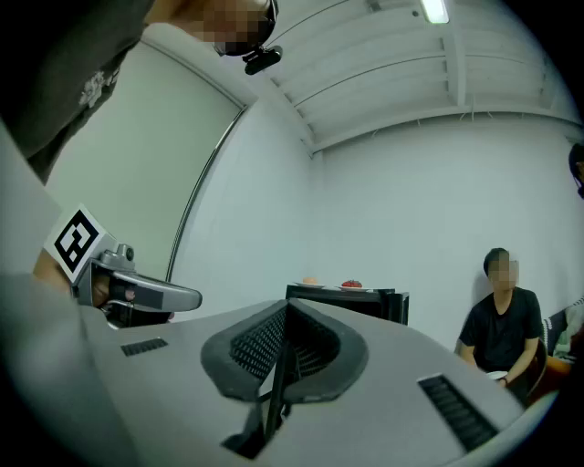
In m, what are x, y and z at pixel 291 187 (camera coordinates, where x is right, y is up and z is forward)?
(-0.008, 0.416, 1.260)

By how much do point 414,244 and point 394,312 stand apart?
0.770 metres

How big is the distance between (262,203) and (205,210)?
1.323ft

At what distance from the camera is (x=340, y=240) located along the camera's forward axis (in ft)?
4.031

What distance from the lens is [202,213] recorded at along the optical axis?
0.620 meters

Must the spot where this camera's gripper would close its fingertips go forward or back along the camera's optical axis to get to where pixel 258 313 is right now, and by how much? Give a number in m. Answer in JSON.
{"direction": "back", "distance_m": 0.022}

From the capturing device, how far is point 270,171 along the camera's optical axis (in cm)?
106.0

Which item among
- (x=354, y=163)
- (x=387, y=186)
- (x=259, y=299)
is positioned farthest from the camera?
(x=354, y=163)

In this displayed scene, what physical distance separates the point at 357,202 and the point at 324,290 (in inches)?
41.06

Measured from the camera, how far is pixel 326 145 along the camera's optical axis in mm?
1582

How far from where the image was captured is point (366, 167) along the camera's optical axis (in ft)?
4.142

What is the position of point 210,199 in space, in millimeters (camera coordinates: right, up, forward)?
(-437, 172, 662)

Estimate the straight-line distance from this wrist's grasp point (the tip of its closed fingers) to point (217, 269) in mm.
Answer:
686

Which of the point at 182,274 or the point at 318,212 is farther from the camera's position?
the point at 318,212

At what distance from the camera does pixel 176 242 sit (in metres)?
0.640

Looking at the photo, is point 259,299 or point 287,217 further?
point 287,217

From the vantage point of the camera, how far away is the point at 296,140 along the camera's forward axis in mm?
1450

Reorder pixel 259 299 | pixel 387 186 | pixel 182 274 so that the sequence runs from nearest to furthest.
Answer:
1. pixel 182 274
2. pixel 259 299
3. pixel 387 186

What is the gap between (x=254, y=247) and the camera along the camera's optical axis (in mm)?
860

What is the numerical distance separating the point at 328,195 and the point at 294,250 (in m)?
0.725

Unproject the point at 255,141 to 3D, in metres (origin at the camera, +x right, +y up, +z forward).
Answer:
(-0.294, 0.707, 0.954)

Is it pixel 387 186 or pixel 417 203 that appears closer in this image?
pixel 417 203

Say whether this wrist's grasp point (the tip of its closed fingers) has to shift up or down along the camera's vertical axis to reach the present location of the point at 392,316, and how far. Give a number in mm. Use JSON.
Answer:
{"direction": "down", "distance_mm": 233}

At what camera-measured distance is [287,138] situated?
4.356 feet

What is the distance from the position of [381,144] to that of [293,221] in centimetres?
129.4

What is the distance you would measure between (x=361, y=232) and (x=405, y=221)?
376mm

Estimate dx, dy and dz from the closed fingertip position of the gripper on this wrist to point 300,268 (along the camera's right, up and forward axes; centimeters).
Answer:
(8.1, -28.0, 110.9)
